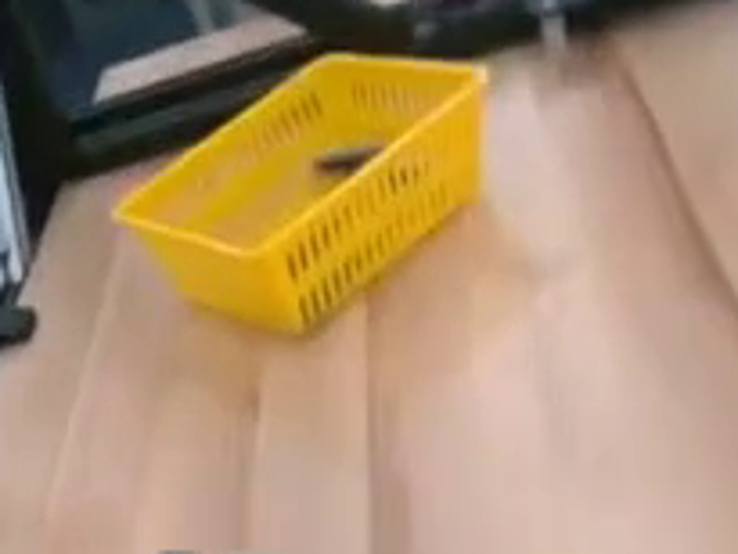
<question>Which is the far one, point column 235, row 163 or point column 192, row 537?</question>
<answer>Ranking point column 235, row 163 and point column 192, row 537 by depth, the farther comes out as point column 235, row 163.</answer>
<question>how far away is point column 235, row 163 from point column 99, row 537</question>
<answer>The real-world distance between point column 99, row 537 and point column 235, row 163 is approximately 21.9 centimeters.</answer>
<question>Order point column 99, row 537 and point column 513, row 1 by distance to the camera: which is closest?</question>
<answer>Of point column 513, row 1 and point column 99, row 537, the one nearer the lens is point column 99, row 537.</answer>
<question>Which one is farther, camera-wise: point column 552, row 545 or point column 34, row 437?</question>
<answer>Of point column 552, row 545 and point column 34, row 437, the camera is farther from point column 34, row 437.</answer>
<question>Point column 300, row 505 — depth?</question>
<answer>From the viewpoint of this photo, point column 300, row 505 is 43.0 centimeters away.</answer>
